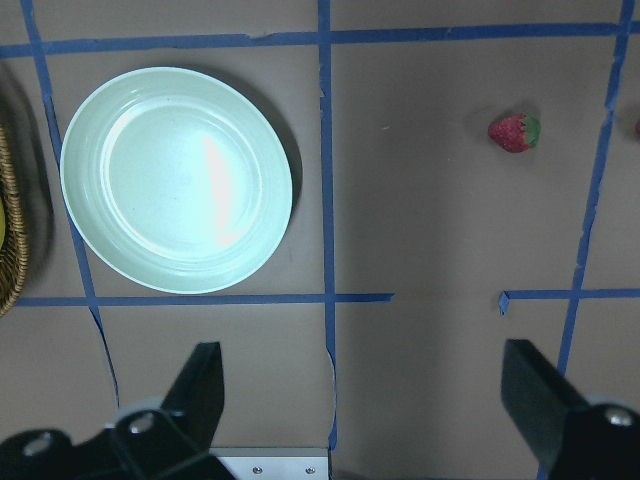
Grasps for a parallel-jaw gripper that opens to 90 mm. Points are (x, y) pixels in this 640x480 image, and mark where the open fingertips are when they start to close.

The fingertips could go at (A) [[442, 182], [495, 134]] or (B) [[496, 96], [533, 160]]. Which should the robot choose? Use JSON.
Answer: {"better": "B", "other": "finger_hits_object"}

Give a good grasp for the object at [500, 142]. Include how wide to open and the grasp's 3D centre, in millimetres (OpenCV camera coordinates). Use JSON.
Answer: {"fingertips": [[497, 160], [529, 101]], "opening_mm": 53, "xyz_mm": [155, -90, 393]}

